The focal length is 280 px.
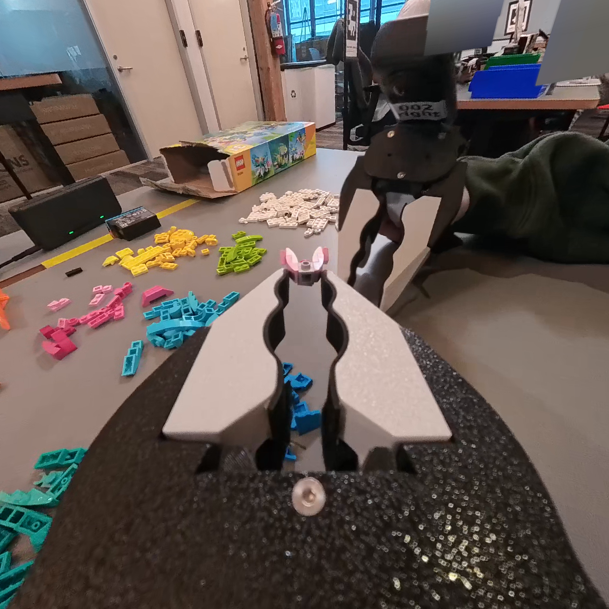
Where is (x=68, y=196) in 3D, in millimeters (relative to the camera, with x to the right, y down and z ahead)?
(-320, -147, 382)

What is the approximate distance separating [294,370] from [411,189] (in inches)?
6.75

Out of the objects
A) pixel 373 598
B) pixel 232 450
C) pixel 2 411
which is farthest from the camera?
pixel 2 411

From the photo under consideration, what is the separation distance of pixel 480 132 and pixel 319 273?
170.5cm

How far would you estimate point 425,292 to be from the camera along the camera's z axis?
25.5 centimetres

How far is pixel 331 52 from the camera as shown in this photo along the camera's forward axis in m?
1.587

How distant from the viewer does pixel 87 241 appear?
0.392 m

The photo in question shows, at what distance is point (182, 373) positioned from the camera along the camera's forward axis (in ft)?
0.257

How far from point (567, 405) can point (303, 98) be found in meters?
4.740

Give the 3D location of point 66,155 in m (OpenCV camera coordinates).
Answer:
(-2.470, -1.555, 2.928)

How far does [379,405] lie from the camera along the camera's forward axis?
0.070 m

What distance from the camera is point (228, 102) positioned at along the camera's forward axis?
13.649 feet

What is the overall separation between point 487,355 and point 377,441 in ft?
0.572

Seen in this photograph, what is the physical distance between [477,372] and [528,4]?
16.330 ft

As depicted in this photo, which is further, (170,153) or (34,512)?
(170,153)

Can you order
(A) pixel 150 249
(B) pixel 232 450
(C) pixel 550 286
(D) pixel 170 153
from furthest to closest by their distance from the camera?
(D) pixel 170 153, (A) pixel 150 249, (C) pixel 550 286, (B) pixel 232 450

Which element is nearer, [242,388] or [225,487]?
[225,487]

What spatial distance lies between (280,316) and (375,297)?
16.9 centimetres

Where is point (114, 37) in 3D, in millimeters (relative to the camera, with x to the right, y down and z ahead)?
(-1980, -2796, 2923)

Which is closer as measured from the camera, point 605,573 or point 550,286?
point 605,573

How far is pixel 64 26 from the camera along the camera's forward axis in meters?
2.640

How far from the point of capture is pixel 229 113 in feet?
13.969

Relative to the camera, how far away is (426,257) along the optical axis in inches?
8.45
